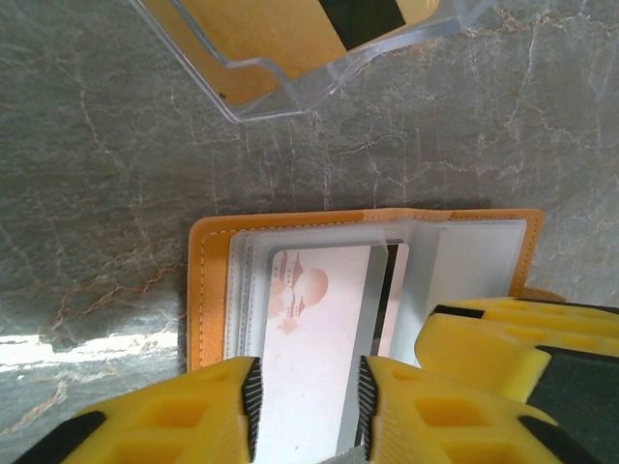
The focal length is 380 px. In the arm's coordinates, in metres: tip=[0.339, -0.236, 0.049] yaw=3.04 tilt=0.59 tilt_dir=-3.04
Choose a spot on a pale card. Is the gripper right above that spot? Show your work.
Pale card: pixel (314, 330)
Going straight down, the gripper lands at: (262, 325)
Offset right in the image ≈ 0.018 m
Offset up in the image ≈ -0.008 m
Image right, in the arm's axes = (cos(yaw), sin(yaw)) = (cos(3.04), sin(3.04)) = (-0.995, 0.101)
Image up, in the arm's axes = (-sin(yaw), cos(yaw)) = (-0.101, -0.995)
Move = offset right * image right + offset up * image up = 0.018 * (-0.995, 0.101) + (-0.008) * (-0.101, -0.995) = (-0.017, 0.010) m
New position = tip + move = (0.339, -0.236) + (-0.017, 0.010) = (0.322, -0.226) m
Distance to move = sqrt((-0.017)^2 + 0.010^2) = 0.01972 m
Lined up (within 0.02 m)? 0.01972 < 0.02, so yes
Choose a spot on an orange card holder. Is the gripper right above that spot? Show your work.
Orange card holder: pixel (205, 291)
Going straight down, the gripper lands at: (262, 325)
Offset right in the image ≈ -0.014 m
Offset up in the image ≈ 0.014 m
Image right, in the arm's axes = (cos(yaw), sin(yaw)) = (cos(3.04), sin(3.04)) = (-0.995, 0.101)
Image up, in the arm's axes = (-sin(yaw), cos(yaw)) = (-0.101, -0.995)
Move = offset right * image right + offset up * image up = -0.014 * (-0.995, 0.101) + 0.014 * (-0.101, -0.995) = (0.013, -0.015) m
New position = tip + move = (0.339, -0.236) + (0.013, -0.015) = (0.352, -0.251) m
Distance to move = sqrt(0.013^2 + (-0.015)^2) = 0.01985 m
Lined up (within 0.02 m)? 0.01985 < 0.02, so yes
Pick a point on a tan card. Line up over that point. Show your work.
Tan card: pixel (281, 29)
Going straight down, the gripper lands at: (262, 325)
Offset right in the image ≈ 0.000 m
Offset up in the image ≈ 0.076 m
Image right, in the arm's axes = (cos(yaw), sin(yaw)) = (cos(3.04), sin(3.04)) = (-0.995, 0.101)
Image up, in the arm's axes = (-sin(yaw), cos(yaw)) = (-0.101, -0.995)
Move = offset right * image right + offset up * image up = 0.000 * (-0.995, 0.101) + 0.076 * (-0.101, -0.995) = (-0.008, -0.076) m
New position = tip + move = (0.339, -0.236) + (-0.008, -0.076) = (0.331, -0.312) m
Distance to move = sqrt((-0.008)^2 + (-0.076)^2) = 0.076 m
Lined up to begin with (within 0.02 m)? 0.076 >= 0.02, so no
